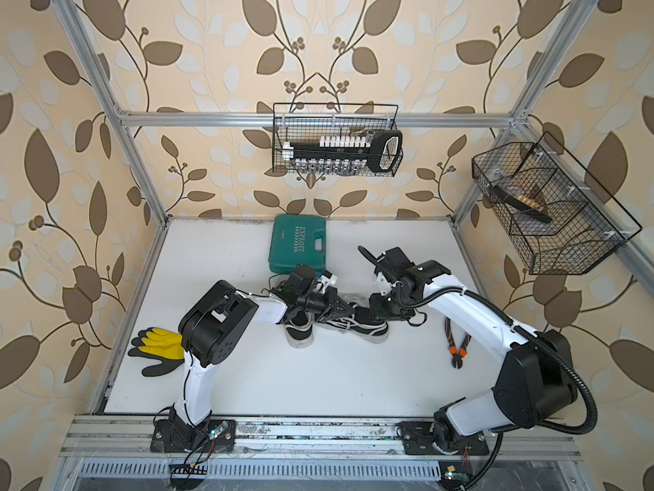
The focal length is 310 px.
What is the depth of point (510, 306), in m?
0.983
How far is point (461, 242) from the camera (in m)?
1.219
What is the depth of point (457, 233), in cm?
124.0
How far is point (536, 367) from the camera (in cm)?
42.8
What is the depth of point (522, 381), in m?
0.428
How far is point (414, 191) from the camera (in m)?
1.160
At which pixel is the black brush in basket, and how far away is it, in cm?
(517, 196), 76.6 cm
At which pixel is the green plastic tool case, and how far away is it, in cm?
(297, 240), 109.2 cm
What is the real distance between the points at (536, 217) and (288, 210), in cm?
78.2
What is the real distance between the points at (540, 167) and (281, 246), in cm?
77.1
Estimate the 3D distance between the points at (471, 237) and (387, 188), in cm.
39.2
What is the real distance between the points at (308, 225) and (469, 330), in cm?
69.3
